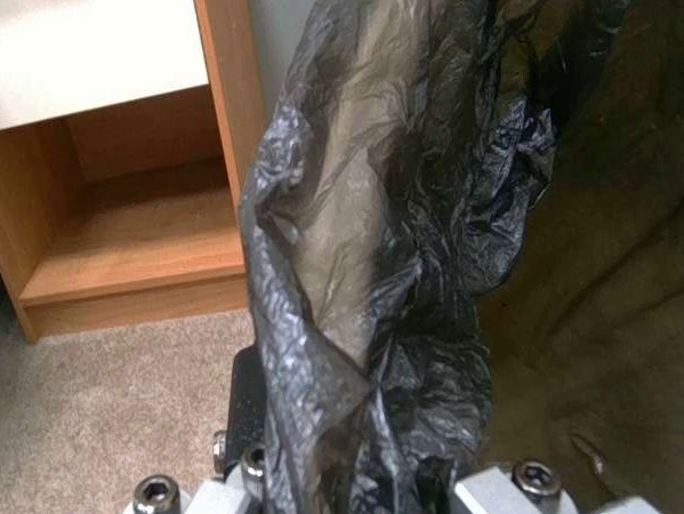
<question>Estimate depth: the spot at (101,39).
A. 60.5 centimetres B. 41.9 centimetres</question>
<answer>A</answer>
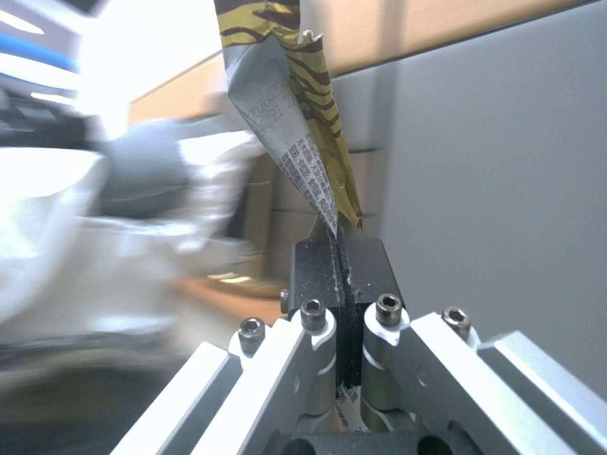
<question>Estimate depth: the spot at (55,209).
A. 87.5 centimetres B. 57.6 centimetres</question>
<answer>B</answer>
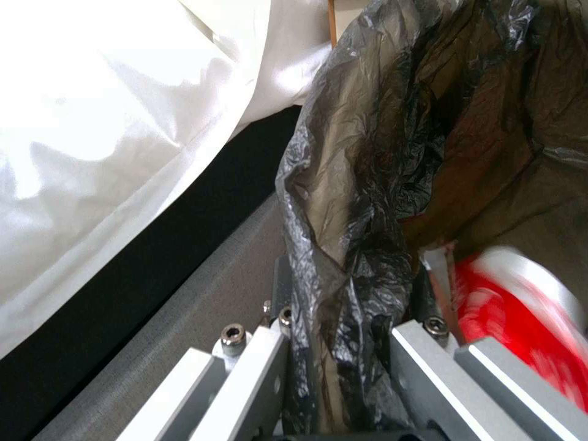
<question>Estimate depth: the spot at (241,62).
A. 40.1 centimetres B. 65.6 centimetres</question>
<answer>A</answer>
